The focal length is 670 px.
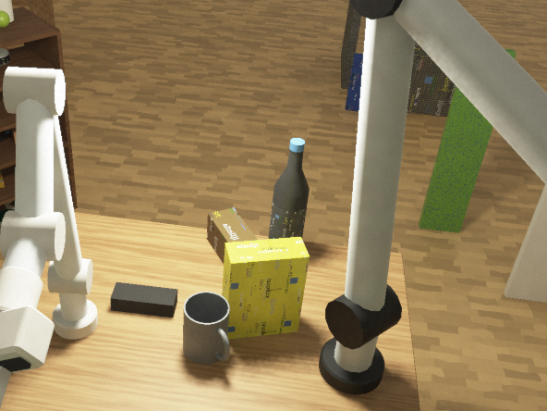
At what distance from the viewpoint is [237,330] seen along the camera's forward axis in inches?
52.12

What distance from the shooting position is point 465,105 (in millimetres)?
2481

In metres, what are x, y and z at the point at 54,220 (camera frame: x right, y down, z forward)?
(-0.290, 0.020, 0.880)

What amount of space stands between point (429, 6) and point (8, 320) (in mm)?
644

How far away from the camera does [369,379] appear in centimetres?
124.3

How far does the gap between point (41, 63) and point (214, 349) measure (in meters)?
1.557

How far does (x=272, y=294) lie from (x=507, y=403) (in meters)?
1.187

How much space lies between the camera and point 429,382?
7.080 ft

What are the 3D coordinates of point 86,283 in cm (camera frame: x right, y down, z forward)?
(-34.4, 14.4, 122.2)

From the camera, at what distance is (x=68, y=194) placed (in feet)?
3.559

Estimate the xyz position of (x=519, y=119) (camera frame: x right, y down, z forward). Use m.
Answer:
(0.288, -0.100, 0.807)

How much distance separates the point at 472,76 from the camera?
2.741 ft

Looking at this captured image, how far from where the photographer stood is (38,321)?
782 millimetres

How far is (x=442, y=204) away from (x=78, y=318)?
71.12 inches

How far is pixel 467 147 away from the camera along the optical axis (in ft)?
8.469

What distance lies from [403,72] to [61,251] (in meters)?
0.538

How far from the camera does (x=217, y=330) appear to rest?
122.7 cm
